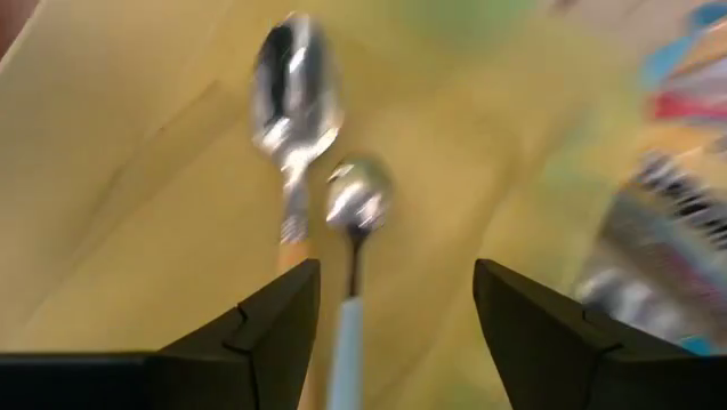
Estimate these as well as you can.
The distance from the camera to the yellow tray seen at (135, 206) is 17.4 cm.
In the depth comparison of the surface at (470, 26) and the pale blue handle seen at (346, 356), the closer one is the pale blue handle seen at (346, 356).
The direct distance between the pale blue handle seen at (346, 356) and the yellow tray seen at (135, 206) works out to 12.1 cm.
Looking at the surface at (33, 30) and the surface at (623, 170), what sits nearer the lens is the surface at (623, 170).
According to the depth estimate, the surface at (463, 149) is 18.3 cm from the camera.
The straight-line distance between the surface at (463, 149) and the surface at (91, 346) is 20.0 cm.
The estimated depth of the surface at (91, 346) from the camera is 17.0 cm.
